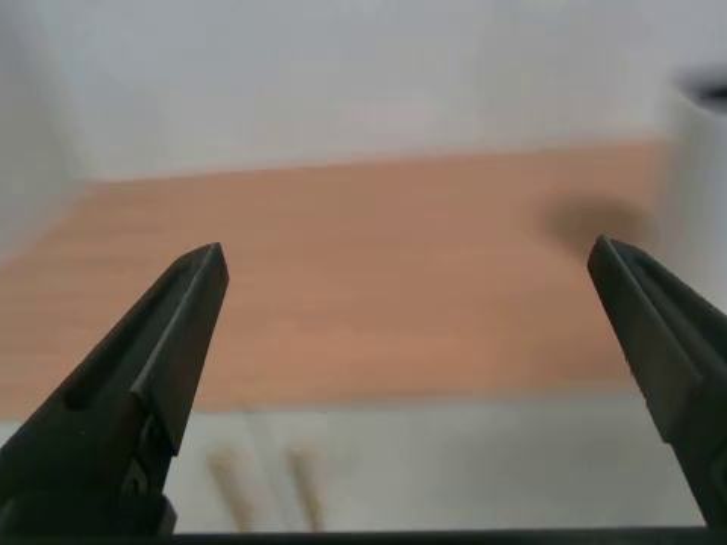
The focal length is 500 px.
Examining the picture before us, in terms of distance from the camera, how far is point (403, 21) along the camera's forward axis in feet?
2.640

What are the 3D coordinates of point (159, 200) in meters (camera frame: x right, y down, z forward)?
(-0.315, -0.111, 0.771)

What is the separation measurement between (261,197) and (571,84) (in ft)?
1.918

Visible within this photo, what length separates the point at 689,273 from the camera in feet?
1.398

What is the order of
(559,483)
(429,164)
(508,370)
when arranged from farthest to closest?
(429,164) > (559,483) > (508,370)

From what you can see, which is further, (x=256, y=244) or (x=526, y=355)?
(x=256, y=244)

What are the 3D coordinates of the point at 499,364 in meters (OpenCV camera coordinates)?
(0.114, 0.077, 0.413)

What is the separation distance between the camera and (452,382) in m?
0.405

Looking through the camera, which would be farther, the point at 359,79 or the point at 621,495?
the point at 359,79

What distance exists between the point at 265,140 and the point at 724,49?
32.77 inches

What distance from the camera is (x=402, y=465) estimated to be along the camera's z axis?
506mm

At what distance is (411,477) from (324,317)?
7.82 inches

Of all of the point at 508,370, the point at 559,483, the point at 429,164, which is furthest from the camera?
the point at 429,164

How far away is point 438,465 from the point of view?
0.509 m

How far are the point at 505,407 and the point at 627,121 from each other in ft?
2.357

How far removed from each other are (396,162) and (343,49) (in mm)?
212

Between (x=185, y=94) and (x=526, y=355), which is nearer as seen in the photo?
(x=526, y=355)

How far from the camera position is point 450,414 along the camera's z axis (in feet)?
1.496

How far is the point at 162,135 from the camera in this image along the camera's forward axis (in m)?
0.889

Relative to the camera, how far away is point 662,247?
0.434 metres

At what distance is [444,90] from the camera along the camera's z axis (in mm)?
869

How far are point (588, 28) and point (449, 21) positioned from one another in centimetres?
23.9

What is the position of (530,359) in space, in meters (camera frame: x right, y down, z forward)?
(0.141, 0.074, 0.413)
